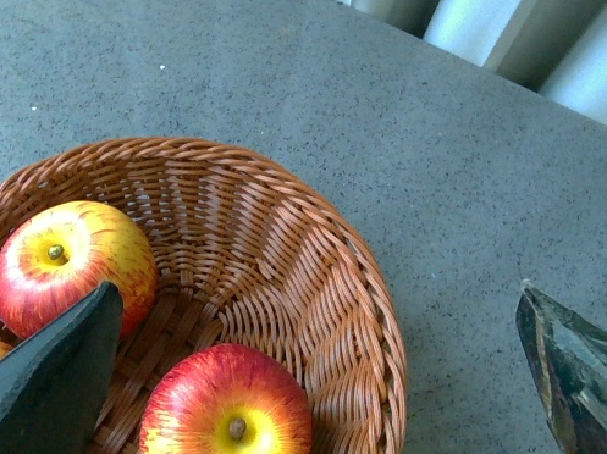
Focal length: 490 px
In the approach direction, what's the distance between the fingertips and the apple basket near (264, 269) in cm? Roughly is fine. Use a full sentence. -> In the pointing direction, the distance still to close between the jaws and the apple basket is 15 cm.
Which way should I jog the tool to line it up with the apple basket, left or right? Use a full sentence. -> The lateral correction needed for the apple basket is to the left.
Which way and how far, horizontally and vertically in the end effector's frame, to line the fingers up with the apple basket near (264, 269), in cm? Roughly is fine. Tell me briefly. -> Shift 1 cm to the left and 11 cm down.
